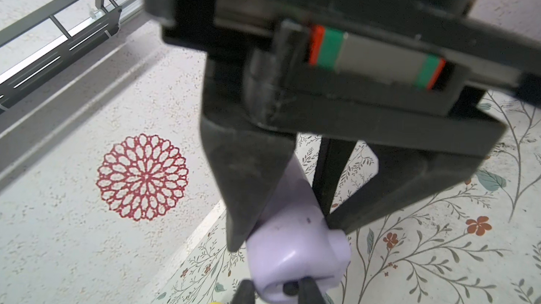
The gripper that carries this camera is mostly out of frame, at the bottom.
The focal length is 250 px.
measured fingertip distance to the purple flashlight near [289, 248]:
19 millimetres
